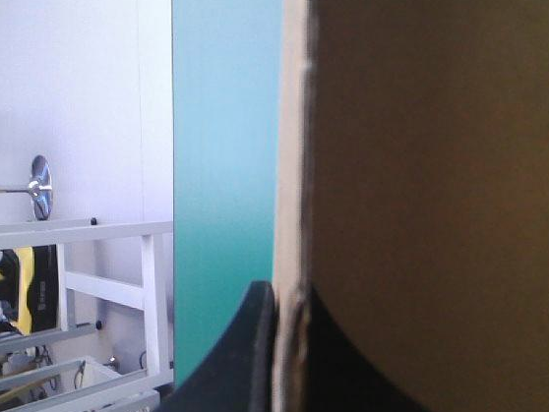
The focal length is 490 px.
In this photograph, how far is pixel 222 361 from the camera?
8.2 cm

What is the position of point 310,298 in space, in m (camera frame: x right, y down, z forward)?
(0.008, 0.020, 0.105)

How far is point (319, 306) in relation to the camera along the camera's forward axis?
0.335 ft

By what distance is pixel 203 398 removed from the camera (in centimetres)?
7.1

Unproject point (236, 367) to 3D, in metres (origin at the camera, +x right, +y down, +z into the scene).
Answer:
(-0.006, 0.026, 0.080)

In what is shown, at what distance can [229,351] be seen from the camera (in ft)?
0.280

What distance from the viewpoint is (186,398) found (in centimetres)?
7.2

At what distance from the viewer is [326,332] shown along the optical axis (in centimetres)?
9.1

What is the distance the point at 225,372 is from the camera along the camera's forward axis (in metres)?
0.079

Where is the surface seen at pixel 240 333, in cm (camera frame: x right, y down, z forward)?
(-0.6, 2.4, 9.1)

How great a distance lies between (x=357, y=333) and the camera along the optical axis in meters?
0.162

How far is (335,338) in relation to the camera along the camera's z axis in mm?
89
